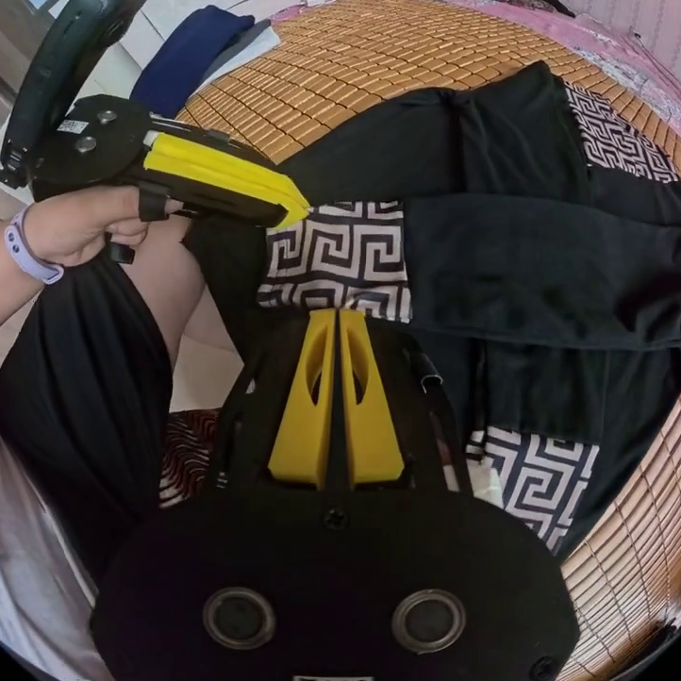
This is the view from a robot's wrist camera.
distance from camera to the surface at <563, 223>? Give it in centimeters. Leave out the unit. 16.7
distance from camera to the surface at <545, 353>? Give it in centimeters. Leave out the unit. 16.4
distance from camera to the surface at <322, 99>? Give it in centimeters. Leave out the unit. 27.1
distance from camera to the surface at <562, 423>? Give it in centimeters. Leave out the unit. 15.2
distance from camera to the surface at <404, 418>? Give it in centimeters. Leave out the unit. 7.4
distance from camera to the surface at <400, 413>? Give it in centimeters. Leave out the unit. 7.5
